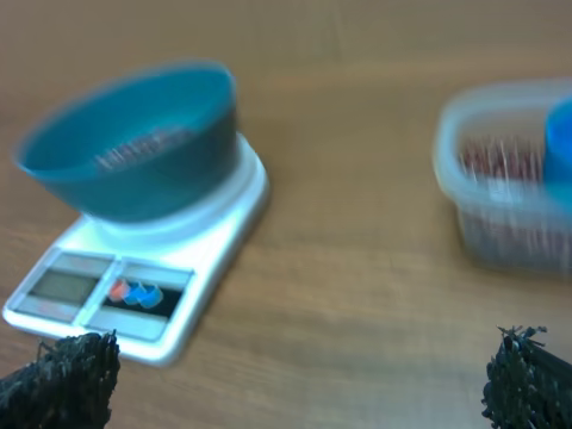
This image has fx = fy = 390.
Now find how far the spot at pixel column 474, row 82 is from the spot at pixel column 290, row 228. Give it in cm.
29.8 cm.
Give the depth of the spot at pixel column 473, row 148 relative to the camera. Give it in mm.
267 mm.
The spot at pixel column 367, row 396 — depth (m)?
0.202 m.
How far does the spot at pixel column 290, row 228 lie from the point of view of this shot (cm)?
31.7 cm.
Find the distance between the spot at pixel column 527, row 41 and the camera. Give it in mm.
465 mm.
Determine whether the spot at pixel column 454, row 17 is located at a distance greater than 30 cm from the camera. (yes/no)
Yes.
